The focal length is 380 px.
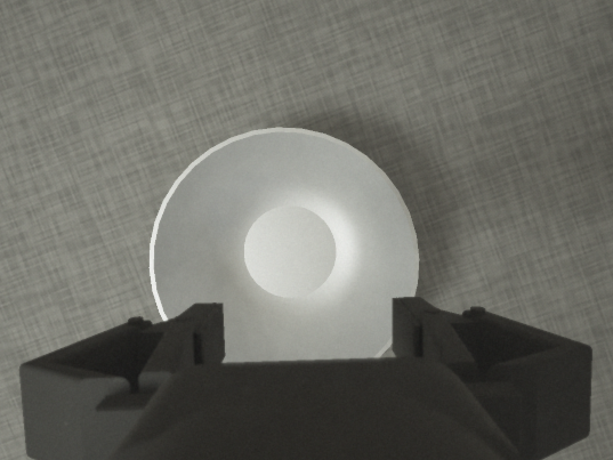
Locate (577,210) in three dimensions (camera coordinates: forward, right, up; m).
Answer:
(0.307, 0.223, 0.016)

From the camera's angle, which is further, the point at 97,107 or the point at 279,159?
the point at 97,107

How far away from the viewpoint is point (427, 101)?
12.00 inches

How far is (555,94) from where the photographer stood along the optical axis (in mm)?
300

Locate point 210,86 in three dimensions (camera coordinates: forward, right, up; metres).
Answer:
(0.311, -0.080, 0.120)

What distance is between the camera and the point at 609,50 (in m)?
0.29

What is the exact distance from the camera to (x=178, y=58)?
0.31 meters

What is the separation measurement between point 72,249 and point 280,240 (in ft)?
0.59

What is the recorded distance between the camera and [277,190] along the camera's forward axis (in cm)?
30.8

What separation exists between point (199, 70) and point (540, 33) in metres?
0.28

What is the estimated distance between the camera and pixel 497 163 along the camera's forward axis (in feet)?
1.01

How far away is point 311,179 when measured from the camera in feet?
0.98

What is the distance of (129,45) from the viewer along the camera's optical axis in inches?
12.24

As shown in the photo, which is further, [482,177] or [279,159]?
[482,177]

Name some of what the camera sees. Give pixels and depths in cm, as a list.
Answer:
- bowl (287, 247): 31.6 cm

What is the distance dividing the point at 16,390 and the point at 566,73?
53.8 centimetres

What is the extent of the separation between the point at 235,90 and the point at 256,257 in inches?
5.52
